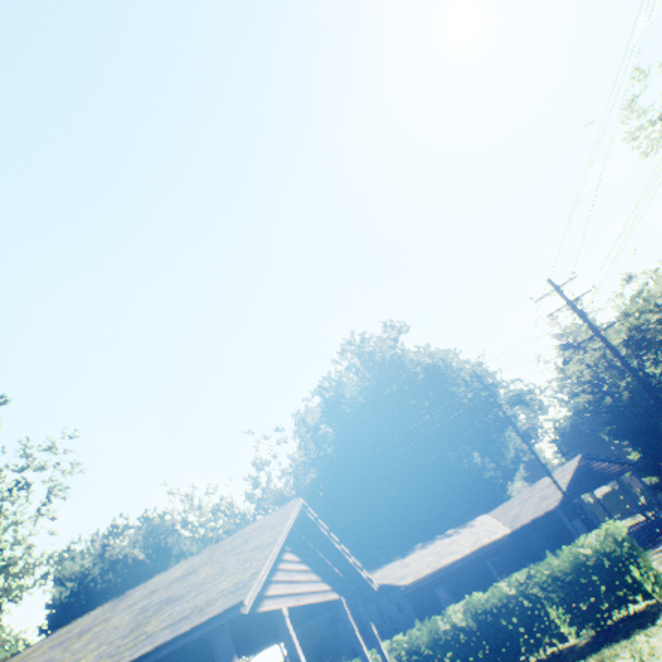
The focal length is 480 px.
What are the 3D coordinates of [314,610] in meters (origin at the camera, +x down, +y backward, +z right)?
(7.38, -11.68, -0.45)

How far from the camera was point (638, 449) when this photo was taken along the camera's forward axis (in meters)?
58.5

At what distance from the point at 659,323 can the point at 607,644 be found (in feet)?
114

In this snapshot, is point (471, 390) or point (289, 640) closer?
point (289, 640)

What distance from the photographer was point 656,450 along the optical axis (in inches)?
2108

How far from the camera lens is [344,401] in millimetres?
62414

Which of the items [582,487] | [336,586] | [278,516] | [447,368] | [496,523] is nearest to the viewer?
[278,516]

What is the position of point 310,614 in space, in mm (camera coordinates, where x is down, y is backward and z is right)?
(7919, -12314, -599)

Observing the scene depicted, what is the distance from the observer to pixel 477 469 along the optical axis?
155 feet

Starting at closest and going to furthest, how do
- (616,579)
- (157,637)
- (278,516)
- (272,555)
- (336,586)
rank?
(157,637)
(272,555)
(278,516)
(336,586)
(616,579)

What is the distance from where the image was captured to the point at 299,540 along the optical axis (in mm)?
11279

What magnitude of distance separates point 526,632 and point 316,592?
33.0 ft

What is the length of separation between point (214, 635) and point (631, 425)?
6250 cm

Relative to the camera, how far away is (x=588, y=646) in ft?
48.9

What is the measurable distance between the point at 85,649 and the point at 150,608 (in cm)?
109

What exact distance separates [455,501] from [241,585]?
44.9 metres

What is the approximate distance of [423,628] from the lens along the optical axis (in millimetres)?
16899

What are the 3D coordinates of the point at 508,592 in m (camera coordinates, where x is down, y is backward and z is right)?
(9.52, -16.45, 6.34)

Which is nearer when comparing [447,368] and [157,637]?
[157,637]

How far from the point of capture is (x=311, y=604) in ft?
32.2

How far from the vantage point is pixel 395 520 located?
147ft

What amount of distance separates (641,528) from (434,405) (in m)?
26.8

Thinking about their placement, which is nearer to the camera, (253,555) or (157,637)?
(157,637)
